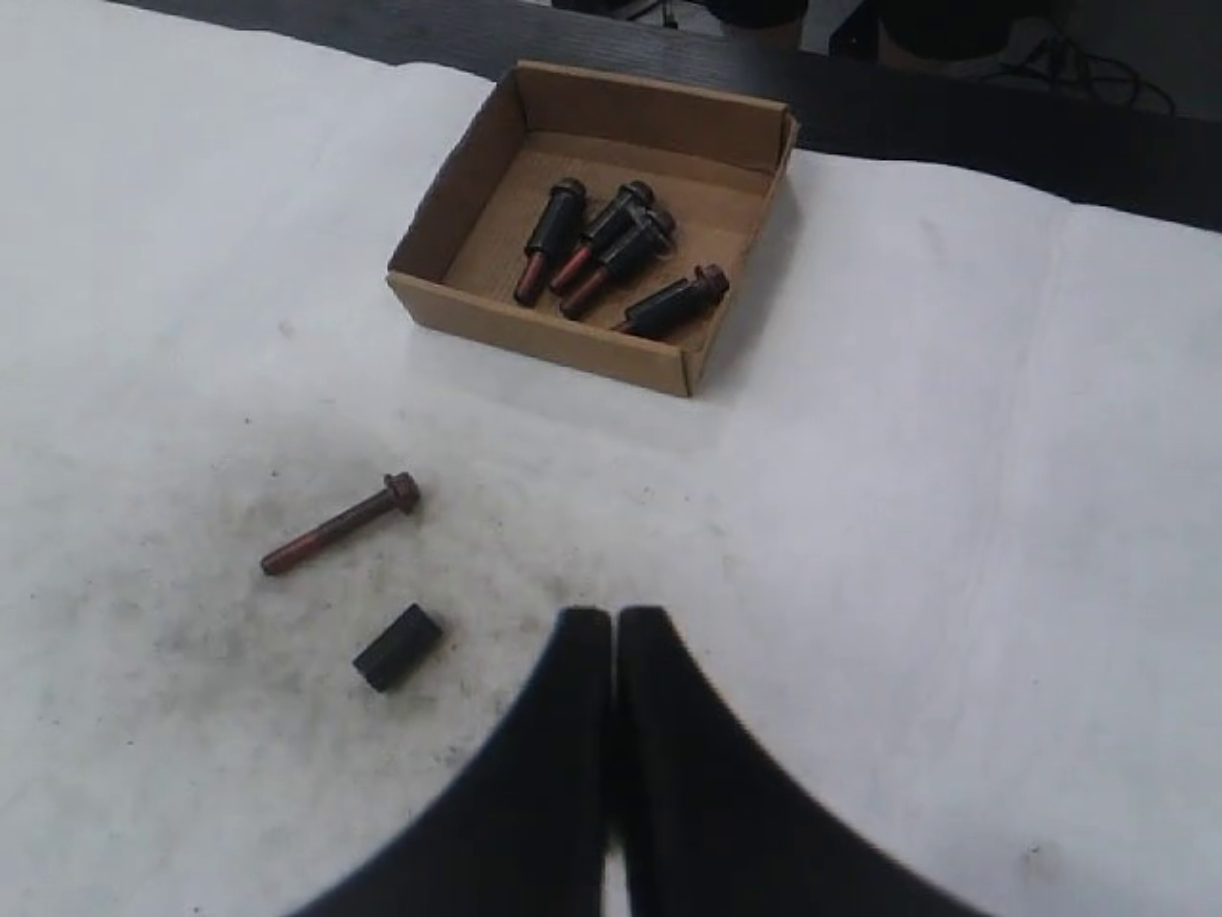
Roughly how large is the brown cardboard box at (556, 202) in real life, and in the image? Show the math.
Real size: about 16.0 cm
Edge pixels: (439, 170), (745, 254)
Size in the image = sqrt((745 - 439)^2 + (254 - 170)^2) = 317 px
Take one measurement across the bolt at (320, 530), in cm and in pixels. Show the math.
Real size: about 7.4 cm
Edge pixels: (262, 559), (415, 485)
Size in the image = sqrt((415 - 262)^2 + (559 - 485)^2) = 170 px
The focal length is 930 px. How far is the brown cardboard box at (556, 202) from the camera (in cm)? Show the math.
Depth = focal length * real size / size in the image = 930 * 16.0 / 317 = 46.9 cm
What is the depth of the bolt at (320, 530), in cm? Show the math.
Depth = focal length * real size / size in the image = 930 * 7.4 / 170 = 40.5 cm
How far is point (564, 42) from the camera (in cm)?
56.8
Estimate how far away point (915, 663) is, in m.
0.362
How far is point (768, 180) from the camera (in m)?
0.486
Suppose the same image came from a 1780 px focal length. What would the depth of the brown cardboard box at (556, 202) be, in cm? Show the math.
Depth = focal length * real size / size in the image = 1780 * 16.0 / 317 = 89.8 cm
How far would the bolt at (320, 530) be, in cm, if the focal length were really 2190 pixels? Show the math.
Depth = focal length * real size / size in the image = 2190 * 7.4 / 170 = 95.3 cm
